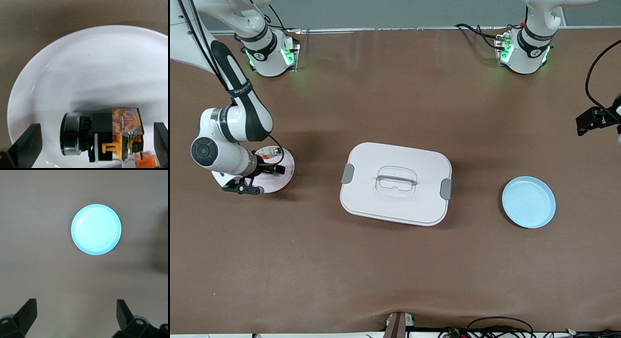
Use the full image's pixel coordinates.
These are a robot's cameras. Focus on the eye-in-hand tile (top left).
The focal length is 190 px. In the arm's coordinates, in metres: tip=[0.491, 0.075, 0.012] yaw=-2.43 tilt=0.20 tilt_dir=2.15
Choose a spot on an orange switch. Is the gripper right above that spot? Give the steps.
Orange switch: at (107, 136)
Spot straight below the gripper: (97, 126)
Offset right in the picture ≈ 0.010 m
Offset up in the picture ≈ 0.004 m
Picture right, in the arm's axes = (cos(yaw), sin(yaw)) = (cos(-2.43), sin(-2.43)) = (-0.757, -0.653)
Picture up, in the arm's axes = (-sin(yaw), cos(yaw)) = (0.653, -0.757)
Move = offset right × picture right + offset up × picture up = 0.010 × (-0.757, -0.653) + 0.004 × (0.653, -0.757) = (-0.005, -0.010) m
New position = tip + move = (0.491, 0.075) + (-0.005, -0.010) = (0.486, 0.065) m
Length of the move = √((-0.005)² + (-0.010)²) = 0.011 m
Lined up (within 0.02 m)? 0.011 < 0.02, so yes
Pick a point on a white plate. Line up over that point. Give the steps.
White plate: at (118, 61)
Spot straight below the gripper: (97, 126)
Offset right in the picture ≈ 0.019 m
Offset up in the picture ≈ 0.054 m
Picture right, in the arm's axes = (cos(yaw), sin(yaw)) = (cos(-2.43), sin(-2.43)) = (-0.757, -0.653)
Picture up, in the arm's axes = (-sin(yaw), cos(yaw)) = (0.653, -0.757)
Move = offset right × picture right + offset up × picture up = 0.019 × (-0.757, -0.653) + 0.054 × (0.653, -0.757) = (0.021, -0.053) m
New position = tip + move = (0.491, 0.075) + (0.021, -0.053) = (0.512, 0.022) m
Length of the move = √(0.021² + (-0.053)²) = 0.057 m
Lined up before moving (within 0.02 m)? 0.057 ≥ 0.02, so no
